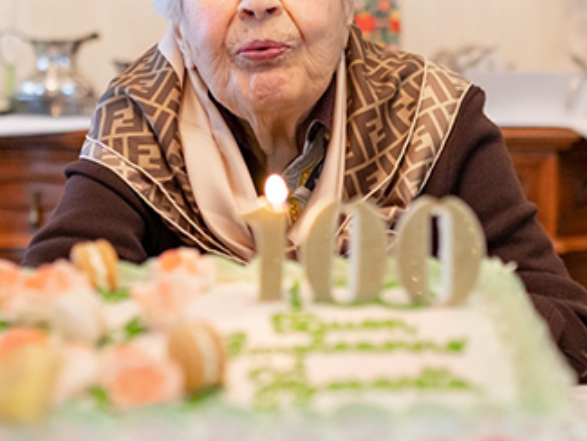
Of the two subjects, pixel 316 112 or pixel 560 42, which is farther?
pixel 560 42

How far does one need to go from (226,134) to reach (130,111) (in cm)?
14

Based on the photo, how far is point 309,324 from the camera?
0.93 meters

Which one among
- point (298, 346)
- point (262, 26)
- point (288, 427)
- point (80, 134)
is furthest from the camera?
point (80, 134)

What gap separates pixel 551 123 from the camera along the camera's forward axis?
2941 mm

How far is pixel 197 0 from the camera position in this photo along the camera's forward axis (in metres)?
1.83

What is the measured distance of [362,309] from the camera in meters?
0.97

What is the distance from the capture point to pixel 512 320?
93 cm

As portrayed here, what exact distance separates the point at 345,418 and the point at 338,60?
3.95ft

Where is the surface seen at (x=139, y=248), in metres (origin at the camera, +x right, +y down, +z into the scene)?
(-0.21, 0.04, 1.79)

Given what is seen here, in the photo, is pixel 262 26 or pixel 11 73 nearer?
pixel 262 26

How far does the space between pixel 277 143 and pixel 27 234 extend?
1.22 meters

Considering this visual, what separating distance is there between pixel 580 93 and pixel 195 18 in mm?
1697

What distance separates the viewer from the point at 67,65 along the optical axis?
323 centimetres

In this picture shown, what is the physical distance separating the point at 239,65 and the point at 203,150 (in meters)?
0.13

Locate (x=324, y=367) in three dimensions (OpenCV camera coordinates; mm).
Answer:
(19, 91, 825)

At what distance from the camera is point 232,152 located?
1.86 meters

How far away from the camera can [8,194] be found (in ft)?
9.79

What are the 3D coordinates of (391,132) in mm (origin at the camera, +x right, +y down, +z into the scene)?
(135, -122, 1842)

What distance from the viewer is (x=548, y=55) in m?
3.66

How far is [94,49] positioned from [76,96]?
0.46 m

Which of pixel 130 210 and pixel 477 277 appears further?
pixel 130 210

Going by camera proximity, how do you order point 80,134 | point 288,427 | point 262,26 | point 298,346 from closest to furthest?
point 288,427 < point 298,346 < point 262,26 < point 80,134
